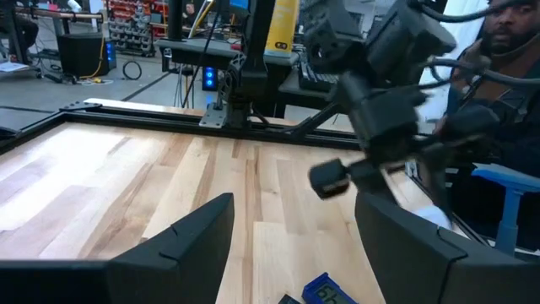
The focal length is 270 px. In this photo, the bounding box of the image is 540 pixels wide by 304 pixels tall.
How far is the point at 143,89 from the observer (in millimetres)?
3682

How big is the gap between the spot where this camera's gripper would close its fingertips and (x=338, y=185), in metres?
0.21

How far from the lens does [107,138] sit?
53.2 cm

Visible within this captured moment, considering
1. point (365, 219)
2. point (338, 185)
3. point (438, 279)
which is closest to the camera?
point (438, 279)

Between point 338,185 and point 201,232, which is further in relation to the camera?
point 338,185

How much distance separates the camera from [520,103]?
617 millimetres

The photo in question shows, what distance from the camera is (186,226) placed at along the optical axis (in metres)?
0.07

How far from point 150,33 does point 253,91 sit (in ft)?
16.72

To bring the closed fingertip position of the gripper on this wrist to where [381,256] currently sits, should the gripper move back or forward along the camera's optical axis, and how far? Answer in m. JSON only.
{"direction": "back", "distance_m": 0.023}

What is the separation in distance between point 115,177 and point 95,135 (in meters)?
0.18

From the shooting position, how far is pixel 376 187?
0.912 feet

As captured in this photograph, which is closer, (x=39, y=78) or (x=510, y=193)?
(x=510, y=193)

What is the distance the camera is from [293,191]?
45.1cm

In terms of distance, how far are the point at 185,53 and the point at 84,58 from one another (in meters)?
3.69

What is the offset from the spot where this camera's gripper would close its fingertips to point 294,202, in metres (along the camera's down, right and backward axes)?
(0.054, 0.023, -0.314)

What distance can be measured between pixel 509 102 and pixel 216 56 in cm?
80.5

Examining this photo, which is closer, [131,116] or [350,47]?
[350,47]

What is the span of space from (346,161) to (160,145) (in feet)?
1.25

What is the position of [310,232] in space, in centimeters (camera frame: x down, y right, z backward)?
(10.4, 5.0, -36.4)

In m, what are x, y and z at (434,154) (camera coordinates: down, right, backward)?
(0.000, 0.159, -0.267)

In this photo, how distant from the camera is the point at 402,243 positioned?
76mm

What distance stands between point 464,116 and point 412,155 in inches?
2.45

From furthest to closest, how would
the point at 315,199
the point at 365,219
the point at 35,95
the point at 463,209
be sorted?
the point at 35,95 → the point at 463,209 → the point at 315,199 → the point at 365,219

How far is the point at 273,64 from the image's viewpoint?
0.85 meters

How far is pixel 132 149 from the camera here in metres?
0.51

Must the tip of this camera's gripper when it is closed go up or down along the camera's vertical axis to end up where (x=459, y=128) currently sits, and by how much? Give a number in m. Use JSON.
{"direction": "up", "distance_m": 0.044}

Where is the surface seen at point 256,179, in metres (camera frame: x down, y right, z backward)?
(0.042, -0.027, -0.470)
